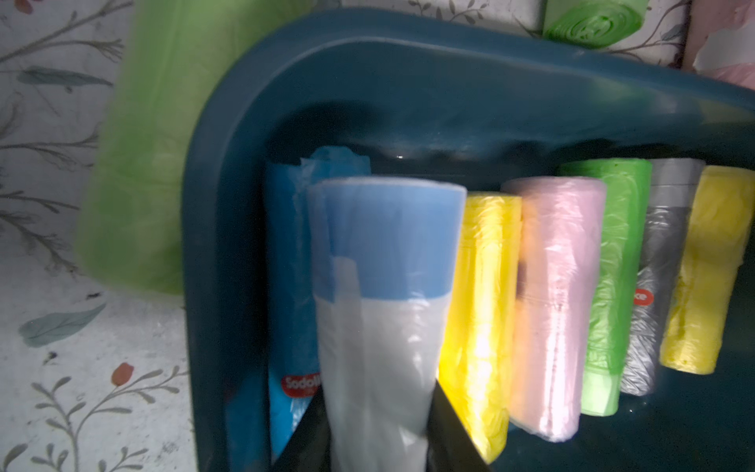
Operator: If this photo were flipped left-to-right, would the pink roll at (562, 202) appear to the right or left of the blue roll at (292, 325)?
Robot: Left
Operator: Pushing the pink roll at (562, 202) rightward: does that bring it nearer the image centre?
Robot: No
